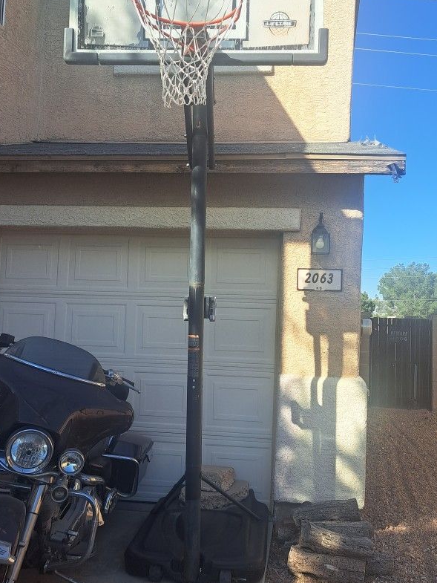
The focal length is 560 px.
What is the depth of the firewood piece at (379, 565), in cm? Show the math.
Endpoints: (366, 563), (395, 563)
Physical span ≈ 19.2 cm
Span in pixels = 395 − 366 = 29 px
Distance from the camera = focal length × physical span ÷ span in pixels = 560 × 19.2 ÷ 29 = 370.8 cm
